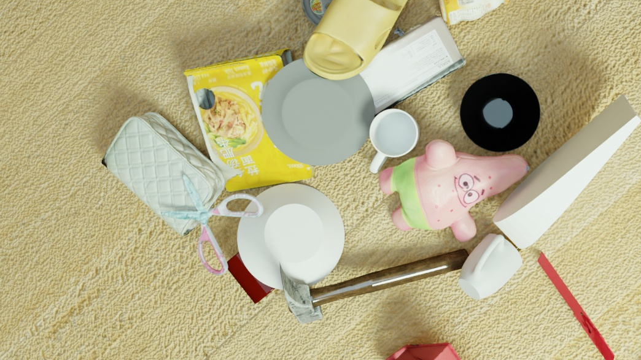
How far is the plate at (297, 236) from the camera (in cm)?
90.8
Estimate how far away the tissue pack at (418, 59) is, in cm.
91.7
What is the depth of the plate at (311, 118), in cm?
89.1
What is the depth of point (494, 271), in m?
0.833
